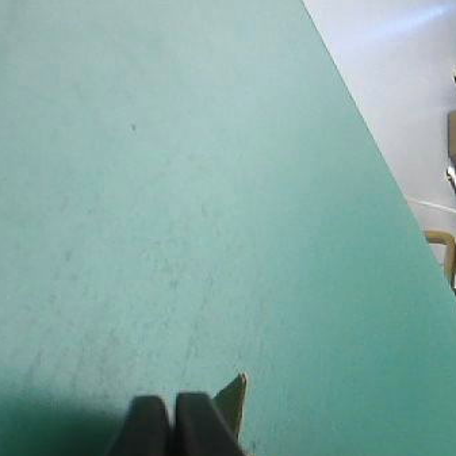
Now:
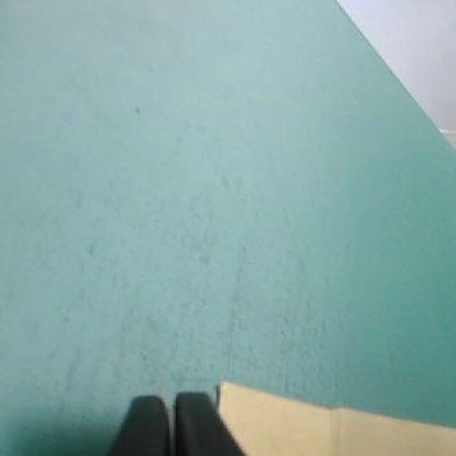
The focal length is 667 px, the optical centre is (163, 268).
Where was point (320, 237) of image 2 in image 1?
[282, 279]
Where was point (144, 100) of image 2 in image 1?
[140, 119]
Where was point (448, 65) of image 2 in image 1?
[413, 134]
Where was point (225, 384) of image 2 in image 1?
hidden
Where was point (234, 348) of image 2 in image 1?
[188, 375]
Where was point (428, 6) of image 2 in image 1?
[404, 75]
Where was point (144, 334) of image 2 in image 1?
[104, 348]
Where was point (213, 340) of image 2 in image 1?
[169, 364]
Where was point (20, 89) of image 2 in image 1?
[25, 87]
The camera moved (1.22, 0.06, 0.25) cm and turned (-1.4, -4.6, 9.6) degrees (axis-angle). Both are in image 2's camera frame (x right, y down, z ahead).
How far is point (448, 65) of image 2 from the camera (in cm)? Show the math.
Same point in image 1: (413, 134)
Lens distortion: small
Corrected for the turn = (413, 134) rotated by (1.4, 4.6, -9.6) degrees = (449, 66)
Disparity in x = 449 - 448 = 1 px, too small to triangulate
Depth: about 285.9 cm
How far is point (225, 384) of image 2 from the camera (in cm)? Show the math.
Same point in image 1: hidden, so can't triangulate
Depth: about 32.3 cm
